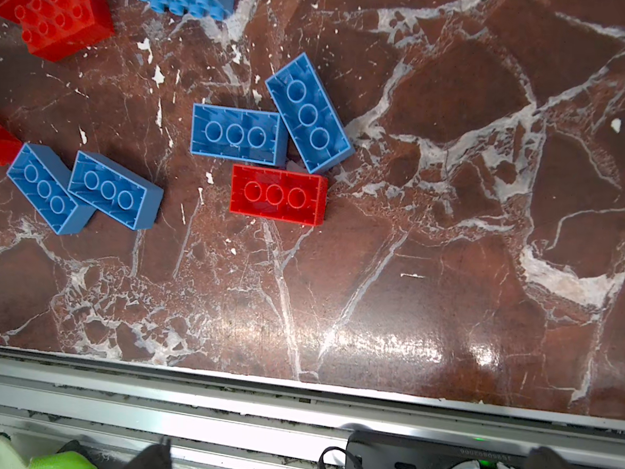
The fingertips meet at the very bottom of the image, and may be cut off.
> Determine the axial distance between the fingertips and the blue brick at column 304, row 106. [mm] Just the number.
188
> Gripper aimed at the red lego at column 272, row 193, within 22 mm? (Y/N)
N
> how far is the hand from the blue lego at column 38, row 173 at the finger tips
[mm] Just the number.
323
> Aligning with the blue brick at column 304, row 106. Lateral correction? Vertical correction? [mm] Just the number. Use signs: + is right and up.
[-21, 64]
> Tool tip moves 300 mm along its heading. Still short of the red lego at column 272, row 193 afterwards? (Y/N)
N
